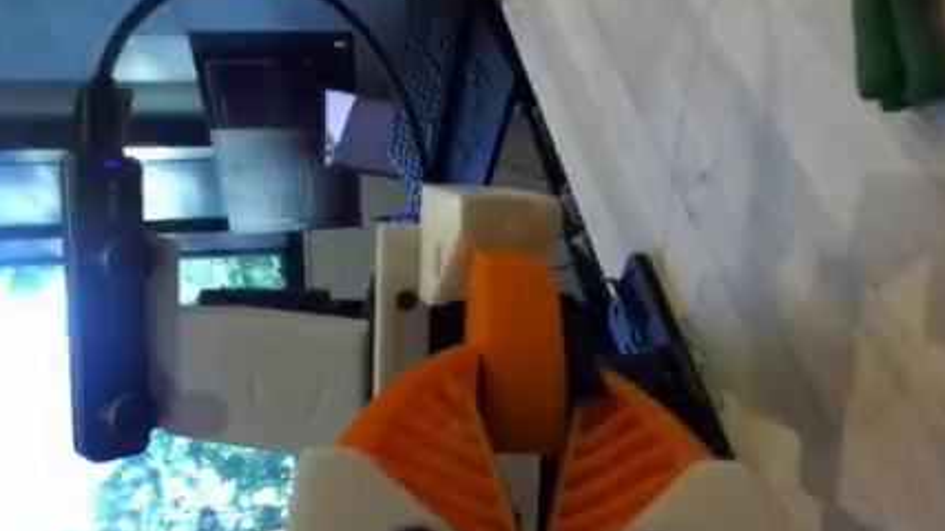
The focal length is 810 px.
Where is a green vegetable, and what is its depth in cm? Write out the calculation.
Location: (904, 36)
Opposite edges: (853, 31), (941, 23)
Apparent span = √((941 − 853)² + (31 − 23)²) = 88 px
Physical span ≈ 2.8 cm
Distance from the camera = focal length × physical span ÷ apparent span = 810 × 2.8 ÷ 88 = 25.8 cm
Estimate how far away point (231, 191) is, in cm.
217.8
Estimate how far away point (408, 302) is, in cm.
28.9
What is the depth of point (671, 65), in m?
0.48
